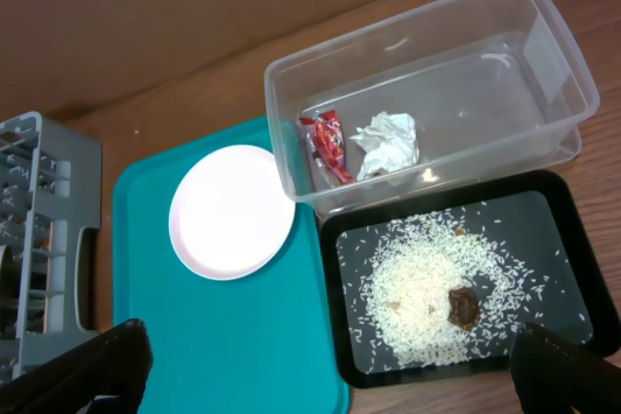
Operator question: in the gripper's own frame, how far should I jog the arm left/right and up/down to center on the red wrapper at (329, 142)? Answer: The sideways and vertical offset from the gripper's axis to the red wrapper at (329, 142) is 0.2 centimeters to the left and 6.4 centimeters down.
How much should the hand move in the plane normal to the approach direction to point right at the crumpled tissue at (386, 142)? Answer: To center the crumpled tissue at (386, 142) on the tool axis, the gripper moves 6.4 centimeters to the right and 4.9 centimeters down.
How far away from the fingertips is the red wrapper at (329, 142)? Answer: The gap between the jaw tips and the red wrapper at (329, 142) is about 41.7 centimeters.
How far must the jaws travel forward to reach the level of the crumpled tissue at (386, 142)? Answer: The crumpled tissue at (386, 142) lies ahead of the gripper tips, along the gripper axis, by 35.7 centimeters.
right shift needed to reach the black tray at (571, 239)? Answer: Yes.
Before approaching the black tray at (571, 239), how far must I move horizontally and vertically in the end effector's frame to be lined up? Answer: Aligning the claw with the black tray at (571, 239) in the gripper frame takes 25.3 centimeters to the right and 12.8 centimeters down.
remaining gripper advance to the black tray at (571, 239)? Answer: The gripper's remaining advance to be level with the black tray at (571, 239) is 27.3 centimeters.
